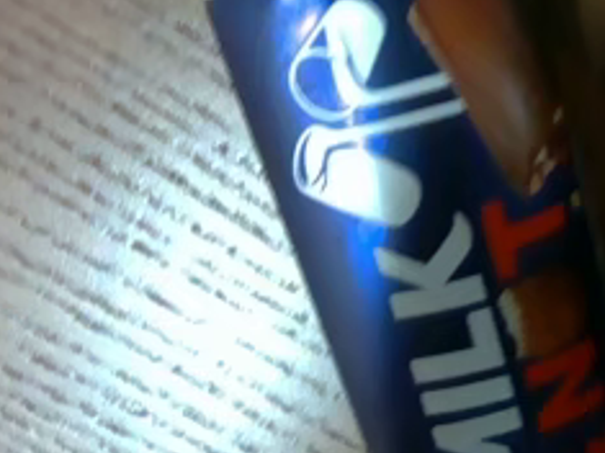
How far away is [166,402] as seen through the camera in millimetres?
115

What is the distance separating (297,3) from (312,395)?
5.2cm

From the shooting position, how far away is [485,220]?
3.10 inches

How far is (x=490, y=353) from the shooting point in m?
0.082

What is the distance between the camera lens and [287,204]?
3.41 inches

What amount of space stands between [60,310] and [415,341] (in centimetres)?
5.2

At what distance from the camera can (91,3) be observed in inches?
4.02

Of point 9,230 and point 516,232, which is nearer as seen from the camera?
point 516,232

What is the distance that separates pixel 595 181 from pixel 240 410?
55mm

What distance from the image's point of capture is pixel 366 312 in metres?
0.085

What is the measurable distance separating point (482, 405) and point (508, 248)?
0.017 meters

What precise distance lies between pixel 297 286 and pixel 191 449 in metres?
0.029

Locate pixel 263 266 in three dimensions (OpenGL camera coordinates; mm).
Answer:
(-4, -5, -106)

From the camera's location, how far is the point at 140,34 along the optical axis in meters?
0.102

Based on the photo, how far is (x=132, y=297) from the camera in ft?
0.367

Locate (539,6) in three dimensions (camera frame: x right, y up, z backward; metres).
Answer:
(0.024, 0.022, -0.083)

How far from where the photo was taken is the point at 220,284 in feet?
0.354

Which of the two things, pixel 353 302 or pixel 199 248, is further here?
pixel 199 248

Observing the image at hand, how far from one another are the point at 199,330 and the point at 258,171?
0.023 m

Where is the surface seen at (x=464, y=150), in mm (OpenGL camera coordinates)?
(15, 7, -77)
